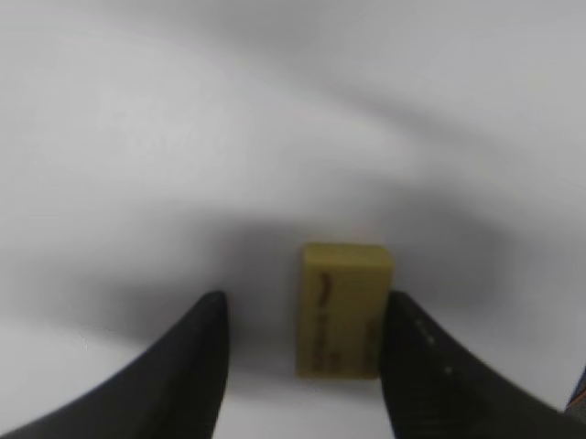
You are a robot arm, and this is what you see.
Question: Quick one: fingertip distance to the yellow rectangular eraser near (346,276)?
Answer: 2.6 centimetres

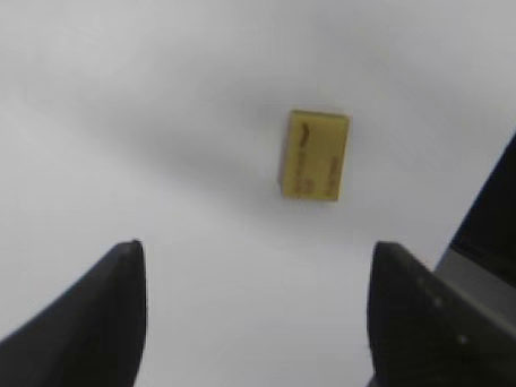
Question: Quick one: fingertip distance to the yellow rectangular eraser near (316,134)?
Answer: 8.9 centimetres

